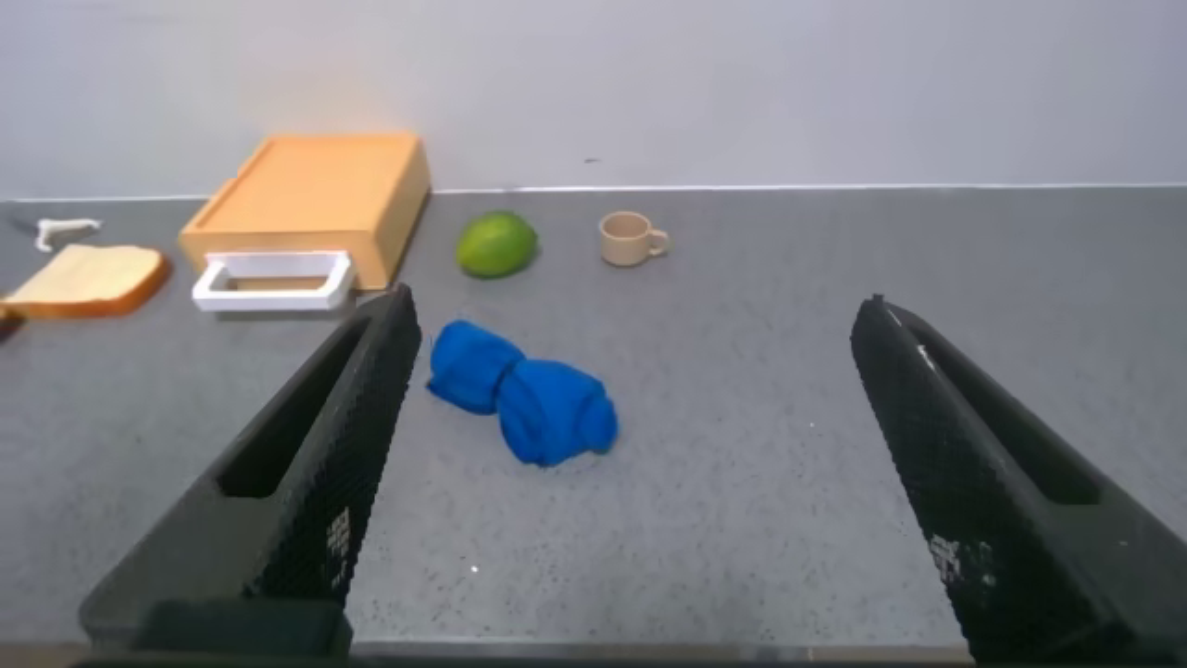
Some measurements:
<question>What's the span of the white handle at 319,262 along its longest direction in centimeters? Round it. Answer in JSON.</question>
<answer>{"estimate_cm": 15}</answer>
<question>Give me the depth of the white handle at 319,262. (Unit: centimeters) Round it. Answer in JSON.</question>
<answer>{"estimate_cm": 60}</answer>
